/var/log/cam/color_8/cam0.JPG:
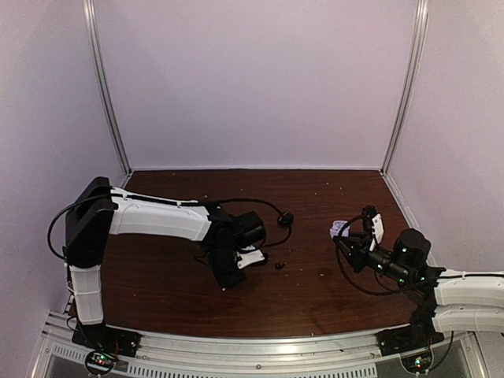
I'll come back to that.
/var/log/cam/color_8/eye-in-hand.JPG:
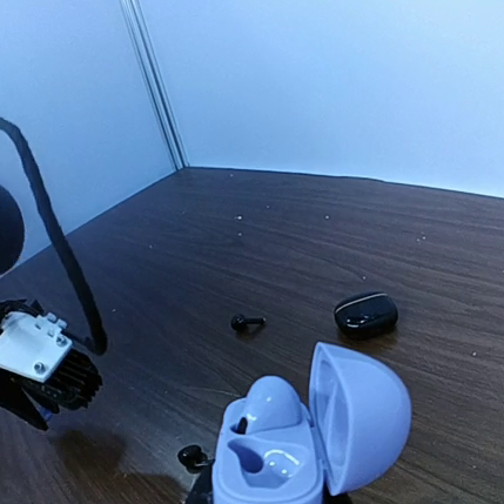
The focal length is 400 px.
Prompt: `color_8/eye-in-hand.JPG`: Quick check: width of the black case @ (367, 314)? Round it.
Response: 2 inches

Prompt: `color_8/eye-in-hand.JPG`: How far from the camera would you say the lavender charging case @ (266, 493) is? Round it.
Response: 2 inches

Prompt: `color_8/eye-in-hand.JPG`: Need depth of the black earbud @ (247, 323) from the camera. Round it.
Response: 15 inches

